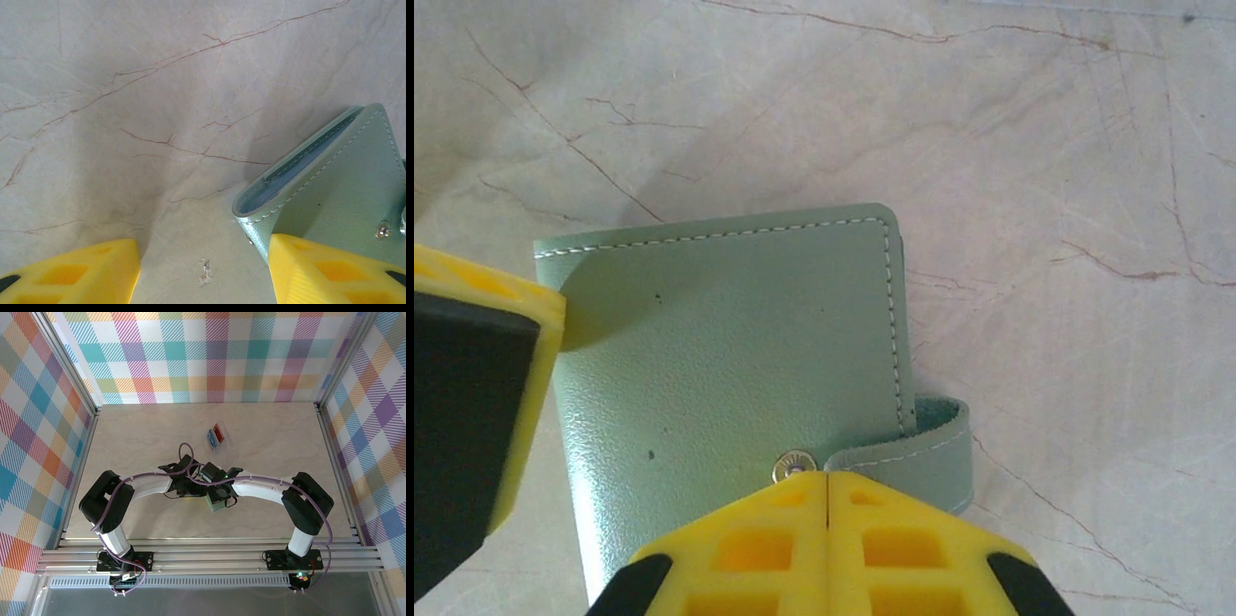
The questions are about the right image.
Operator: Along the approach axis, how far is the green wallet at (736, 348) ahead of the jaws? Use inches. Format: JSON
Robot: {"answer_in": 0.7}
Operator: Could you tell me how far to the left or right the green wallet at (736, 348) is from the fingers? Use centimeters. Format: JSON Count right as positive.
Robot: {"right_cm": -1.8}
